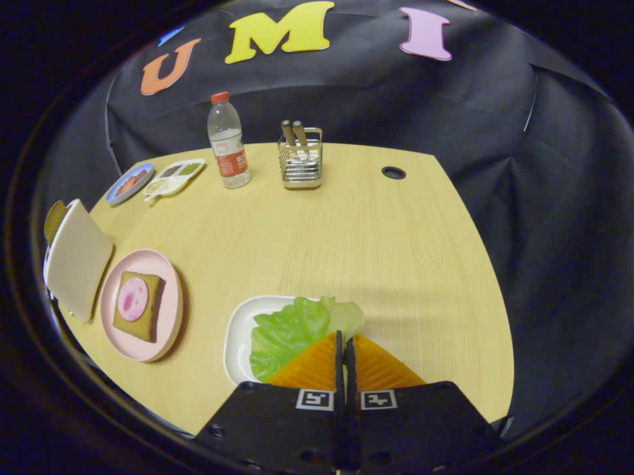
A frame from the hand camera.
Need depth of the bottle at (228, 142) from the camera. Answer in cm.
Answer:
32.2
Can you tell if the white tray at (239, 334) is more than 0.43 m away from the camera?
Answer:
no
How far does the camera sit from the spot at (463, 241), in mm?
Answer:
293
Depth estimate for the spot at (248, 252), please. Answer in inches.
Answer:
11.6
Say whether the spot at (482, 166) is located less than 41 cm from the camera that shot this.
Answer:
no
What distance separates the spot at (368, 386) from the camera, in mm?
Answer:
69
